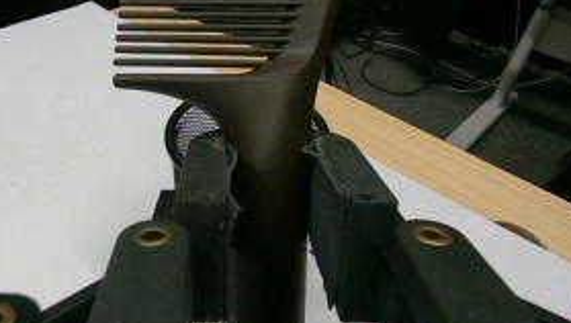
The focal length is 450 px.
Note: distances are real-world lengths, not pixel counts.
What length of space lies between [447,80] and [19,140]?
1666mm

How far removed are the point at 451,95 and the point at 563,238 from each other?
1.42 m

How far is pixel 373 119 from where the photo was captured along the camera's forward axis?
0.47 metres

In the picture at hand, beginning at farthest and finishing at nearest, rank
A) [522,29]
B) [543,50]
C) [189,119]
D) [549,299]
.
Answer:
1. [522,29]
2. [543,50]
3. [549,299]
4. [189,119]

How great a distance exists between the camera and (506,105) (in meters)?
1.62

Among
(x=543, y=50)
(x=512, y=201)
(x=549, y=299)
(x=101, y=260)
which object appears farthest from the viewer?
(x=543, y=50)

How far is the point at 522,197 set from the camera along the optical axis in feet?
1.33

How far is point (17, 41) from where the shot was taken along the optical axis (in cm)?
46.6

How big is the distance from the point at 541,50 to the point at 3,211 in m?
1.59

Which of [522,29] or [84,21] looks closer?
[84,21]

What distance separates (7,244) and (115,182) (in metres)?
0.09

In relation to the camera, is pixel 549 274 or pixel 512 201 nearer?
pixel 549 274

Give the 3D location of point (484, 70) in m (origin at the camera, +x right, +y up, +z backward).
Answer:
(0.777, 0.364, -1.851)

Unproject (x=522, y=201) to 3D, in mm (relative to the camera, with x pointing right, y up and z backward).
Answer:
(197, -33, -402)

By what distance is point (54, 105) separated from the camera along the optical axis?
0.39 metres

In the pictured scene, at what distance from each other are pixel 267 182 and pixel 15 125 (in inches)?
14.37

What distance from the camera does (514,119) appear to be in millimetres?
1622

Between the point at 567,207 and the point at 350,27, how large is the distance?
1.64 metres

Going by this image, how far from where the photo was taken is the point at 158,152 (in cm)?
36.5

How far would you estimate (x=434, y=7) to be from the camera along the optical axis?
1649mm

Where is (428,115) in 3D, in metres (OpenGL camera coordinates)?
(0.483, 0.160, -1.589)

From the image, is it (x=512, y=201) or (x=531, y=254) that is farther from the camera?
(x=512, y=201)

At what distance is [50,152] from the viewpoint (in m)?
0.35
